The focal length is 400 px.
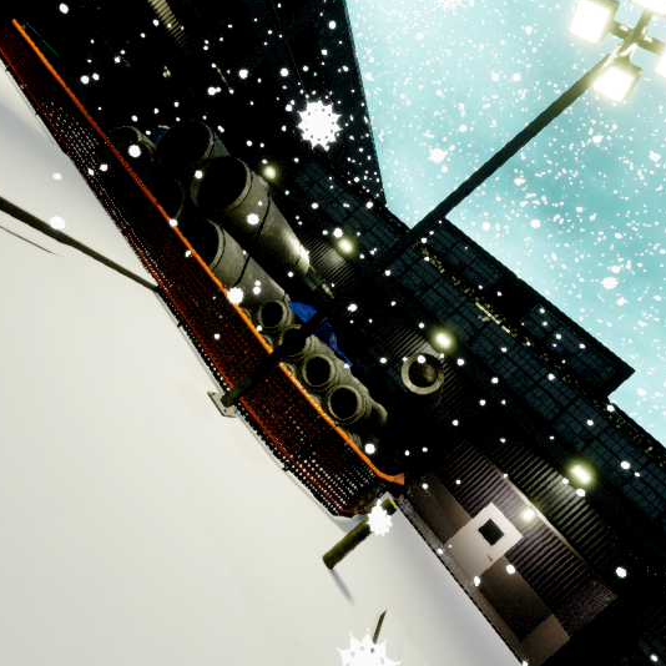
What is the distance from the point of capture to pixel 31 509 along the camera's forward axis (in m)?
2.85

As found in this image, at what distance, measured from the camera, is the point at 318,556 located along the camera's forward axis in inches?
235

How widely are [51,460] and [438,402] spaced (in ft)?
39.4

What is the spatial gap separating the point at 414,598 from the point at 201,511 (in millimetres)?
5999

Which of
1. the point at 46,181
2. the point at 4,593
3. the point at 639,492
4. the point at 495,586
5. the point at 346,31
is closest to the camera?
the point at 4,593

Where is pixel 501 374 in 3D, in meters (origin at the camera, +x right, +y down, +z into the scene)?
(6.26, 1.51, 15.02)

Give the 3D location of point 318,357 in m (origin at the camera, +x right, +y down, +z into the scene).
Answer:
(-0.39, 0.62, 10.62)

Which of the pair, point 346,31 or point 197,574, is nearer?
point 197,574

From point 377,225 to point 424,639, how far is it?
48.5ft

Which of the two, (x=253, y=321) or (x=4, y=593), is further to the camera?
(x=253, y=321)

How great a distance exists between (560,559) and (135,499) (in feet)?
53.0

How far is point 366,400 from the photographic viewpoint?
10.3m

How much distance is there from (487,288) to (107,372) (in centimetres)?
1737

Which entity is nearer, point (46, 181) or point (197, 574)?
point (197, 574)

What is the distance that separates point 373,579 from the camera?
718 centimetres

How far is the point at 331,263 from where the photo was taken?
17.7 m

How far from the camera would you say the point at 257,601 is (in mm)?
4178

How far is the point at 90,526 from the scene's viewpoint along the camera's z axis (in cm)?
316

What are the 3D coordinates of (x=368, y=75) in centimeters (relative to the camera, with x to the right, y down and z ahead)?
(95, -691, 1042)

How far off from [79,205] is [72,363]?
521 centimetres

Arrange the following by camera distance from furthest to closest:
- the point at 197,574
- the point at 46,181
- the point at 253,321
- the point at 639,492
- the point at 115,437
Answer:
1. the point at 639,492
2. the point at 253,321
3. the point at 46,181
4. the point at 115,437
5. the point at 197,574

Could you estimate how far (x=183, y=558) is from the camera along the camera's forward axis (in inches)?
149

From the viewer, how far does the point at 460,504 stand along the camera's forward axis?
15862 mm
